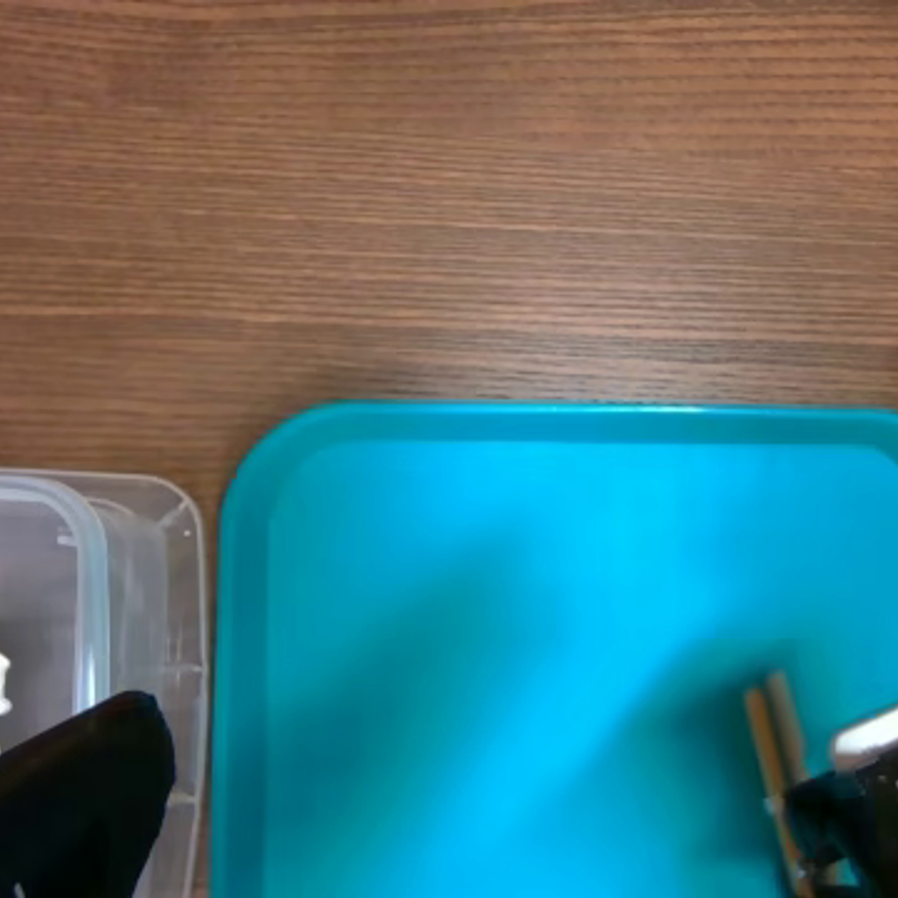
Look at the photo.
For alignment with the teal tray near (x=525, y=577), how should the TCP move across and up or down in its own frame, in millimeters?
Left by 13 mm and down by 113 mm.
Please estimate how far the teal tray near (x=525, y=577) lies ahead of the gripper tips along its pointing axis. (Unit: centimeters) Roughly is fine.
19 cm.
